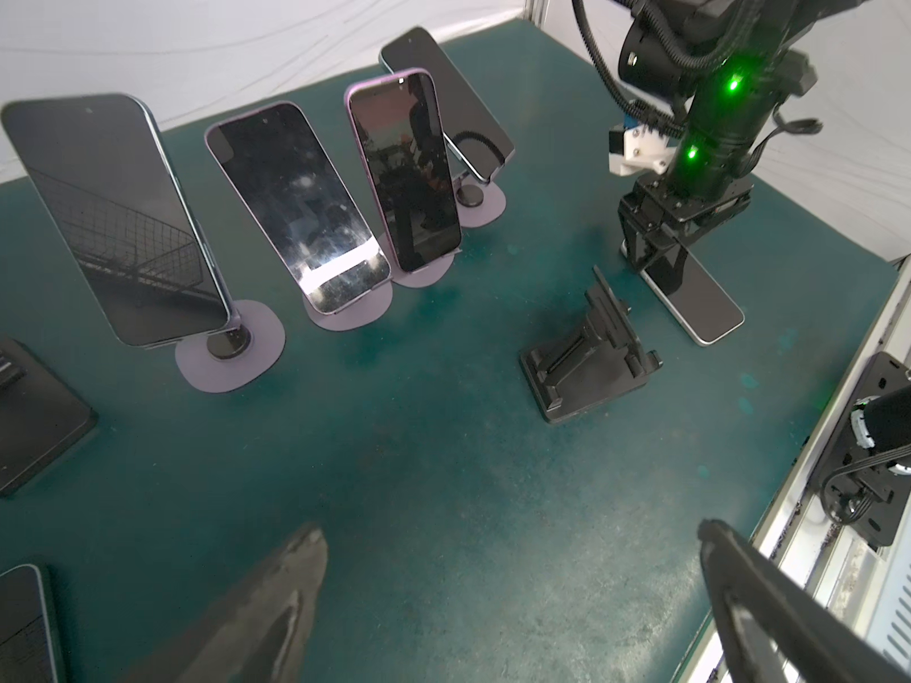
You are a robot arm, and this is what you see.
Input: Within the frame, could more equal-width items be lined up side by side to the left of the silver phone at (86,143) than to its right?
Output: No.
Input: If the gripper's shell got scuffed by the silver phone at (86,143), which side, right or left in the camera's view, would the scuff most likely be on?
Output: Left.
